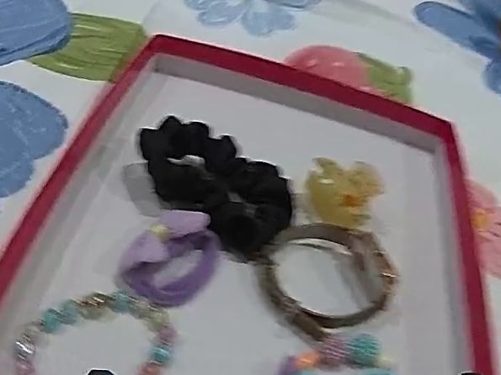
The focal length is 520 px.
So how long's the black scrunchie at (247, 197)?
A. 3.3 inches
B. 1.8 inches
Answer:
A.
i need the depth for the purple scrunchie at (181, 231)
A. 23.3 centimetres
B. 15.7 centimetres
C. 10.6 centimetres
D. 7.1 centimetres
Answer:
A.
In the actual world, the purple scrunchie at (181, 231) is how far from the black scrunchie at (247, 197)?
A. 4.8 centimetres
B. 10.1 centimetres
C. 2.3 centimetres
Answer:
A.
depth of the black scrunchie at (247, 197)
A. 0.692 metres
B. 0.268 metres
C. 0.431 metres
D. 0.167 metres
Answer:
B.
